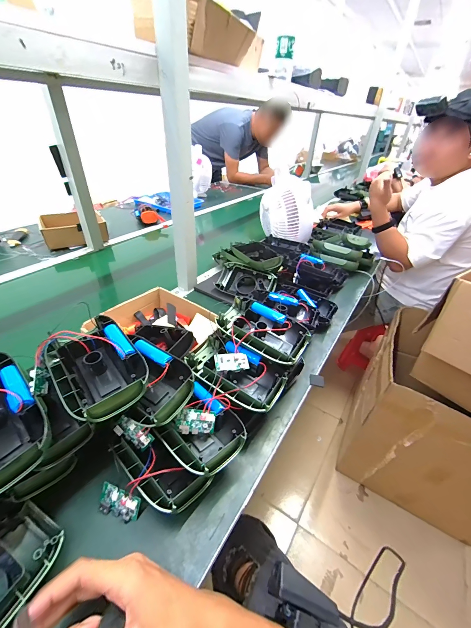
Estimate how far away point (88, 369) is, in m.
0.32
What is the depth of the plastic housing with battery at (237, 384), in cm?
44.6
